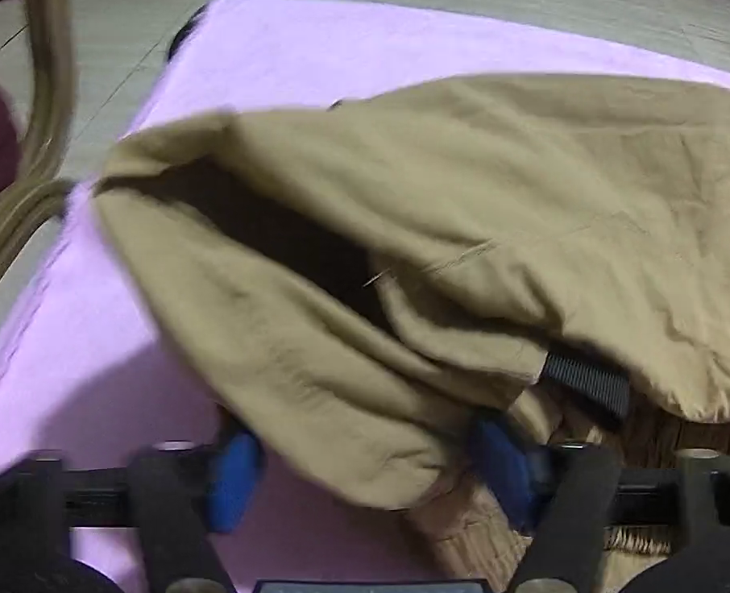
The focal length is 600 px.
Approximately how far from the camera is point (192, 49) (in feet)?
1.347

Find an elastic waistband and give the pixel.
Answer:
[694, 433]

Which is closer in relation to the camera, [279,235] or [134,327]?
[279,235]

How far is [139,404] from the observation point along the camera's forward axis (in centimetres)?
22.7

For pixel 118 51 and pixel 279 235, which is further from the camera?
pixel 118 51

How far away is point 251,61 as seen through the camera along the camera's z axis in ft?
1.311

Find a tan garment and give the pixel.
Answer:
(532,223)

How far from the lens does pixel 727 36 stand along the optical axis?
1.496m

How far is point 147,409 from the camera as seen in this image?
0.226 metres

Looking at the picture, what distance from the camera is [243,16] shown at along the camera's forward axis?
1.469 ft

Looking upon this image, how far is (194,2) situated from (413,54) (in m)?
1.171

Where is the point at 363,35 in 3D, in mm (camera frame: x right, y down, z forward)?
(-1, -202, 433)

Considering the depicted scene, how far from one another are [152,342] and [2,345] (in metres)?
0.074

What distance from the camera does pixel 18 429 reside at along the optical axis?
21.3cm

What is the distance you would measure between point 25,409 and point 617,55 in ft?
1.628

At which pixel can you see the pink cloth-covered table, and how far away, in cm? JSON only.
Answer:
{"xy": [371, 47], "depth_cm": 42.3}

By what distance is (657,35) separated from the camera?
4.609ft

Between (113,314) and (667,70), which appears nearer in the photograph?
(113,314)

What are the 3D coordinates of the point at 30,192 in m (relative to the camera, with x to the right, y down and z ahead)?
(-0.190, -0.058, 0.298)

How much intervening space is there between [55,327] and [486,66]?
33.9 cm
